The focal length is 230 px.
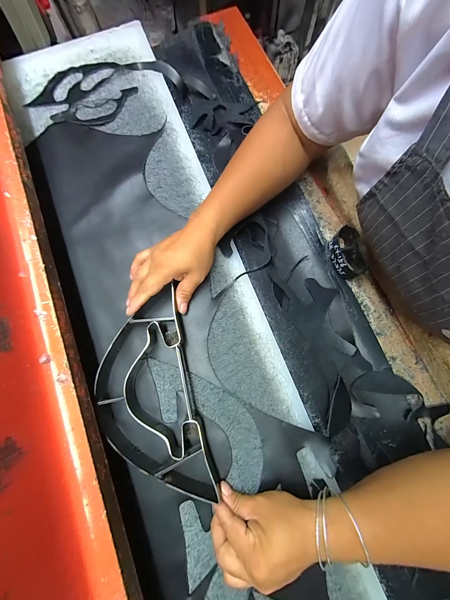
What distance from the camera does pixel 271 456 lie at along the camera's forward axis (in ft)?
0.97

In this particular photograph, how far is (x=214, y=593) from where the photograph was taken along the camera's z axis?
10.49 inches

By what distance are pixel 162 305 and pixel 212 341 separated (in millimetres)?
94

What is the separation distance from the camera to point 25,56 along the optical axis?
1.434 feet

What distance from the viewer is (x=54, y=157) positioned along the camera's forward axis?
0.40 metres

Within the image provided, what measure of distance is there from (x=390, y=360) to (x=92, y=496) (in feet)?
1.34

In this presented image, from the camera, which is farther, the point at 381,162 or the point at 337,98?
the point at 337,98

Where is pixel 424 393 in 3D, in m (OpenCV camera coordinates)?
(0.282, 0.132, 0.324)

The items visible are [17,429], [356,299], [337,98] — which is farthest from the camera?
[356,299]

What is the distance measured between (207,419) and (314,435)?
14.2 cm

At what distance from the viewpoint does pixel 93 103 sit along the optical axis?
0.42m

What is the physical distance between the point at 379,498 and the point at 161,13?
89.87 inches

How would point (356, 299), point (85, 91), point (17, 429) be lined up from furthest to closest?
point (85, 91)
point (356, 299)
point (17, 429)

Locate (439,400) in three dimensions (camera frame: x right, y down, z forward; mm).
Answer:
(300, 141, 320)

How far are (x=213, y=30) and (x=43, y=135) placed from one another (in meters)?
0.41

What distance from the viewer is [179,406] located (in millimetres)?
312

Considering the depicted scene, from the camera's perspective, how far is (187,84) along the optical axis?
0.45m

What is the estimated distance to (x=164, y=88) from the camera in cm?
42.8

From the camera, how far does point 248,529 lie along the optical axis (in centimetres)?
24.2

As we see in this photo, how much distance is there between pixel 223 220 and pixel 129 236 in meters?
0.16

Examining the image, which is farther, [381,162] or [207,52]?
[207,52]

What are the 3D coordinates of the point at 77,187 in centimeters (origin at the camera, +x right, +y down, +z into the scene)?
(-24.7, -19.0, 38.5)

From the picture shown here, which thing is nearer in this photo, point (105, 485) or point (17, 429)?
point (17, 429)
